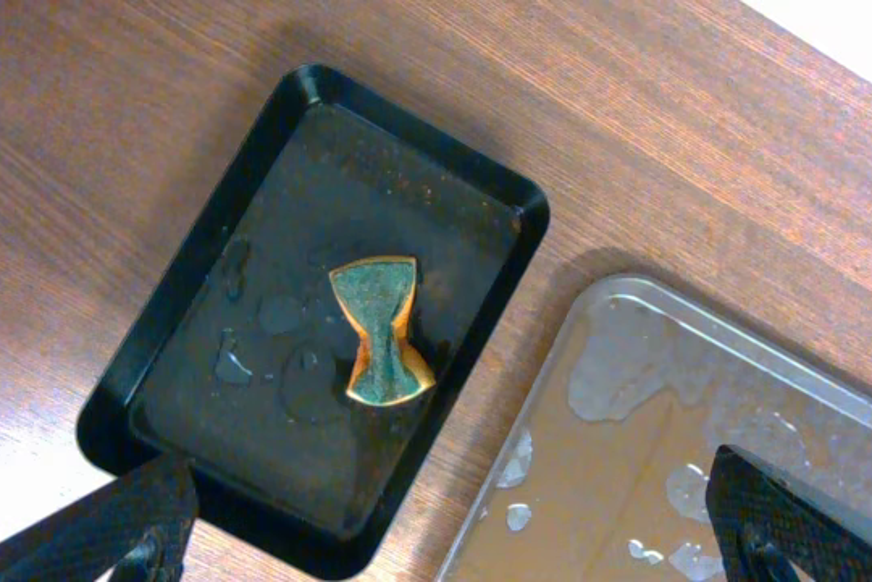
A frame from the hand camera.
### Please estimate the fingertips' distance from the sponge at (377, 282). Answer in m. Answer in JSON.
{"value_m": 0.239}

